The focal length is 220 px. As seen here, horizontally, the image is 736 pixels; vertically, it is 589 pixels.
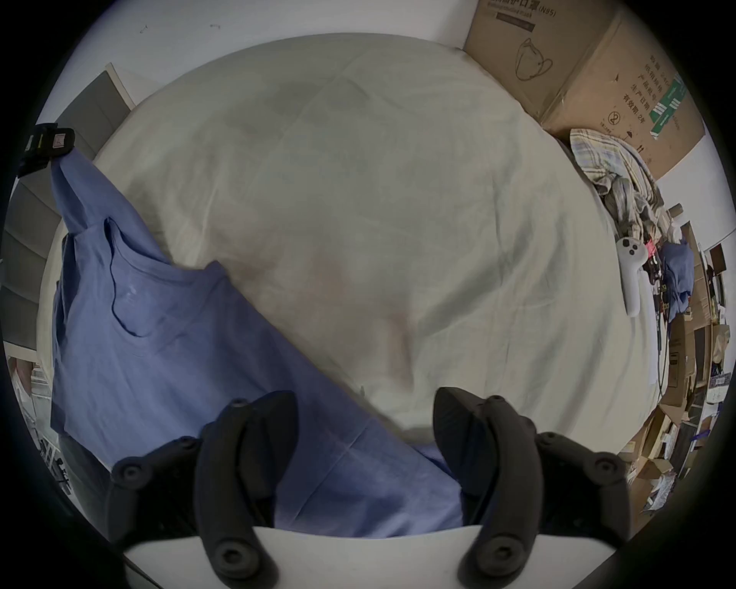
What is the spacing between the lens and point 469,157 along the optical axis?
0.611 feet

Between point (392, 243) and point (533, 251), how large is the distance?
136 millimetres

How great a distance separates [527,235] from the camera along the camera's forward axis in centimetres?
16.6

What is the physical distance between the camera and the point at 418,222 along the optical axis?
0.522 feet

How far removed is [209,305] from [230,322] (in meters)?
0.024

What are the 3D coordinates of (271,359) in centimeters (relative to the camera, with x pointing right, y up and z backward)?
(-6.2, -4.1, -12.6)

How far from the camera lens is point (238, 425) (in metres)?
0.060

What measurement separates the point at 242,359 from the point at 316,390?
2.06 inches

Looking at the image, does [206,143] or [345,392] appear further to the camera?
[206,143]

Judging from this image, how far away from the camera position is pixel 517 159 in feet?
0.646

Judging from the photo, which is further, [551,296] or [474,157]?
[474,157]

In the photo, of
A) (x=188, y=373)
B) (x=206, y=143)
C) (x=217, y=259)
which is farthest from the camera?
(x=206, y=143)

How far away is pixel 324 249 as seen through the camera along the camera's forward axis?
0.489 ft

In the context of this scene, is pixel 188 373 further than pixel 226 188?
No

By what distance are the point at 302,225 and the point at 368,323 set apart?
0.285 ft

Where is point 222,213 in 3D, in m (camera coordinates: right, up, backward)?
(-0.125, 0.070, -0.152)

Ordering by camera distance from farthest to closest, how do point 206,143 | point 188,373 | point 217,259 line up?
1. point 206,143
2. point 217,259
3. point 188,373

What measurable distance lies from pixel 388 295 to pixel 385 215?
63 mm

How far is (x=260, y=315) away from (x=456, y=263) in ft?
0.471

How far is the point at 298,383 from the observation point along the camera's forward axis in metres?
0.123

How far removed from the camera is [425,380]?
0.429 ft

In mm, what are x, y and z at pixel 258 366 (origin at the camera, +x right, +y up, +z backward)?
(-70, -45, -123)

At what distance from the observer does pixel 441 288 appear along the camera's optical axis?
147 mm
